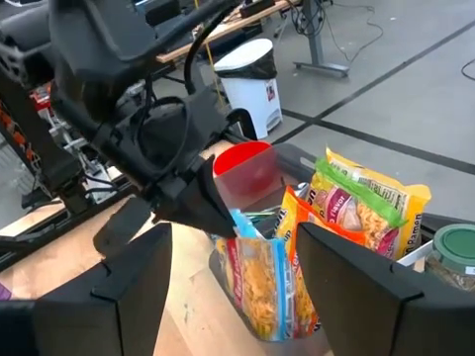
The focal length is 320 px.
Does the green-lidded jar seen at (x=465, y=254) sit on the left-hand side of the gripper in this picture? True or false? false
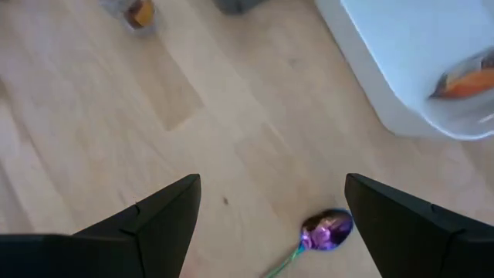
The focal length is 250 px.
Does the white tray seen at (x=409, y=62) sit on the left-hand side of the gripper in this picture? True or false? false
